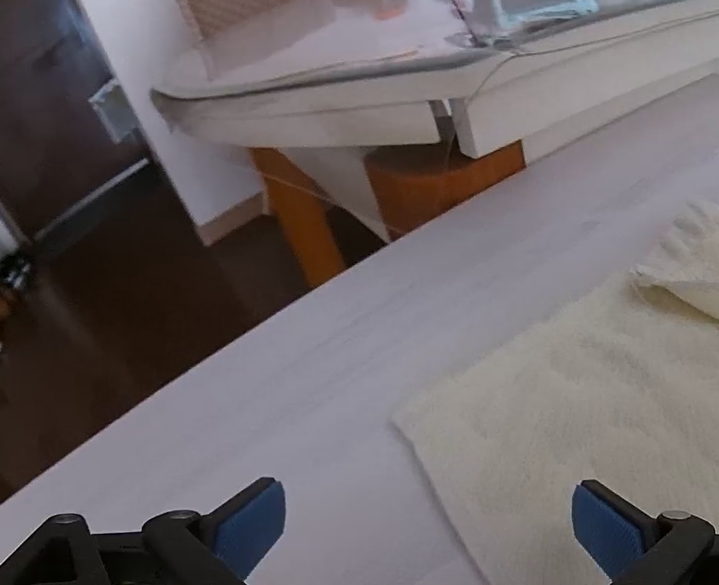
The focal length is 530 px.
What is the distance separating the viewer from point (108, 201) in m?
2.823

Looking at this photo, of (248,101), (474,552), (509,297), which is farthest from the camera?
(248,101)

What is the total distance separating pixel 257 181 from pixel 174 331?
61.4cm

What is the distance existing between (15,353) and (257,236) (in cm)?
122.3

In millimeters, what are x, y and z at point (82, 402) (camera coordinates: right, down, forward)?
(-879, 311, 1461)

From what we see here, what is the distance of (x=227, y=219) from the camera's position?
186.2cm

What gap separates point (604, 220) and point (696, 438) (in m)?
0.148

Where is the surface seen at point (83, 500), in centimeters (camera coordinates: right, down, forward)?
(-15.7, 10.8, 24.6)

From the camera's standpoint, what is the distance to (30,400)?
1592 millimetres

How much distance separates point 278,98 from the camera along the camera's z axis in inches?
13.22

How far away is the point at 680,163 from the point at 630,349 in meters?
0.168

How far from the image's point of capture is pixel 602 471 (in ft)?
0.538

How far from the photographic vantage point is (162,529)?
9.0 centimetres

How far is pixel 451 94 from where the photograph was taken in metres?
0.274

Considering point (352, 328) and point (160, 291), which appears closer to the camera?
point (352, 328)

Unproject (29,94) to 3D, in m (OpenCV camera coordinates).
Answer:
(-1.959, -1.210, 2.490)

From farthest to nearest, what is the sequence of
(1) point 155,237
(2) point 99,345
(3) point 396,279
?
(1) point 155,237, (2) point 99,345, (3) point 396,279

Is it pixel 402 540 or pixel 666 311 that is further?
pixel 666 311

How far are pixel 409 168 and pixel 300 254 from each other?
725mm

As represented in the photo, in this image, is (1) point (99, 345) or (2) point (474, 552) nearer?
(2) point (474, 552)

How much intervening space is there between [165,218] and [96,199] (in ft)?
3.552

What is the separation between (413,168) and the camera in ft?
1.095

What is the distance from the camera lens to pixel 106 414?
137.0 centimetres
